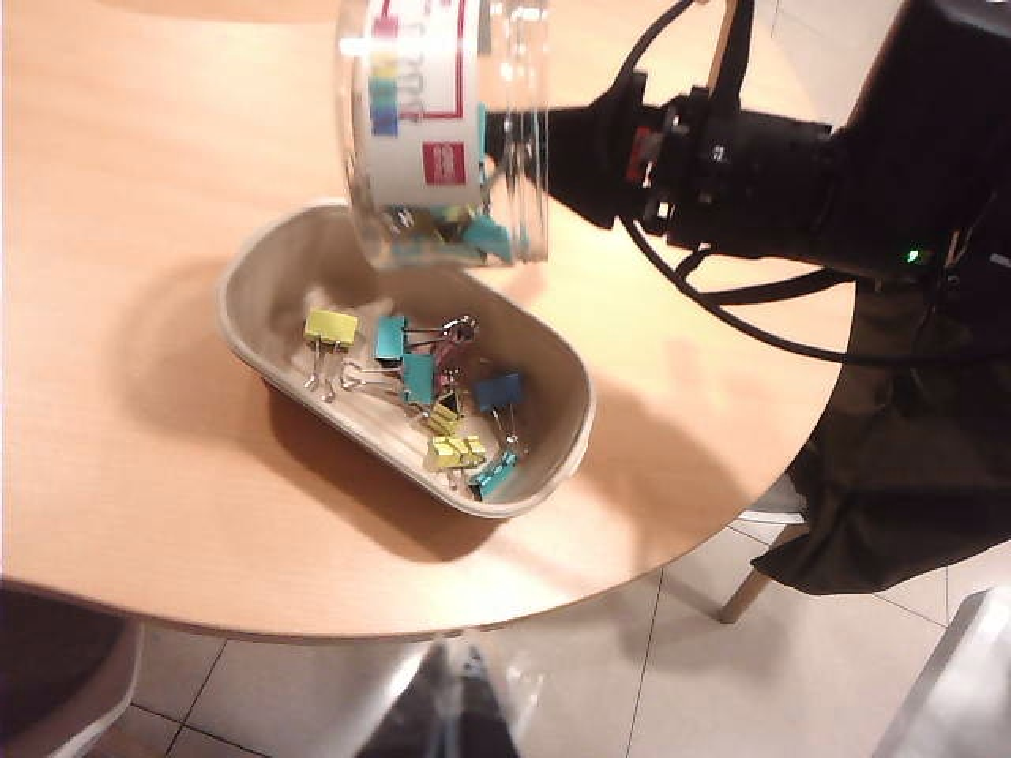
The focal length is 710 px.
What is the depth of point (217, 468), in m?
0.341
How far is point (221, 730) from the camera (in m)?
0.956
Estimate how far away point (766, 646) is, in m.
1.202
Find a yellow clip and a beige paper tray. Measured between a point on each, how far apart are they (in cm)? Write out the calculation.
Yellow clip: at (332, 327), depth ≈ 37.8 cm
Beige paper tray: at (307, 264), depth ≈ 37.8 cm
Difference across the image ≈ 3.6 cm
Depth difference = 37.8 − 37.8 = 0.0 cm
Distance = √(difference across the image² + depth difference²) = √(3.6² + 0.0²) = 3.6 cm
